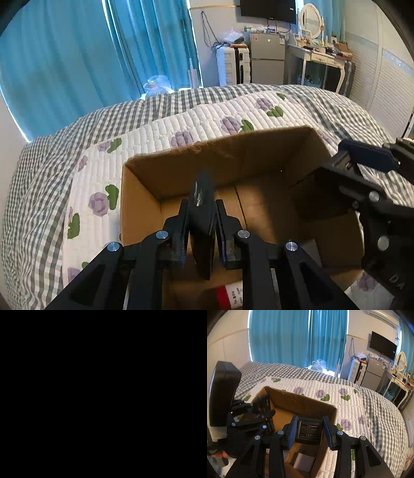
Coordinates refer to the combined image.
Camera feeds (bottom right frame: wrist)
How far into the scene is the quilted flowered cover near (349,400), counting from the camera, in cm? Answer in JSON.
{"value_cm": 32.1}
Is the spot at (300,451) located more distant from the camera compared to the spot at (271,414)? Answer in JSON.
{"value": true}
So which is further, the spot at (338,334) or the spot at (369,423)? Answer in JSON.
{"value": "spot at (338,334)"}
Which object lies further away from the lens, the spot at (245,406) or the spot at (255,357)? Answer in JSON.
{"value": "spot at (255,357)"}
Looking at this photo, what's the depth of the spot at (297,450), in cm? Answer in JSON.
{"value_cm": 19.9}
